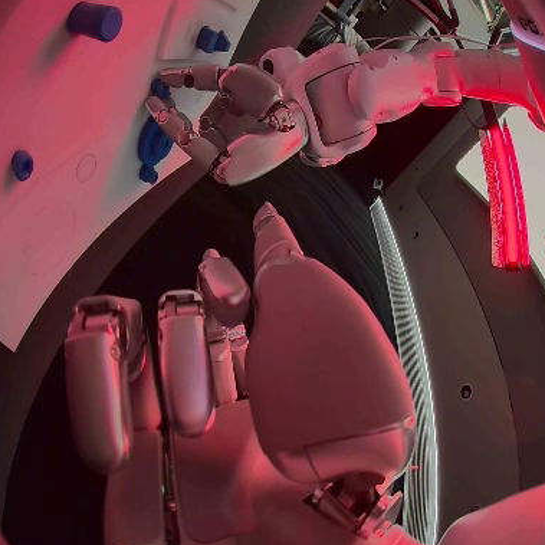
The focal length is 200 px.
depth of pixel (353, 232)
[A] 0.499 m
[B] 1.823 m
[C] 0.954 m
B
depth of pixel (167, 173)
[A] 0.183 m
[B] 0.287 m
B
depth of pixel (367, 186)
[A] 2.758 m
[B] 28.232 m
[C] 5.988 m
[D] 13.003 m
A
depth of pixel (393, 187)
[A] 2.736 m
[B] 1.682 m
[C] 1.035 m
A
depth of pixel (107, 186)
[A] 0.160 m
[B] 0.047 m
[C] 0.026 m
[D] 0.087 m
A
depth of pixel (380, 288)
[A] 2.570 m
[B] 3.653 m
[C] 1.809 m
C
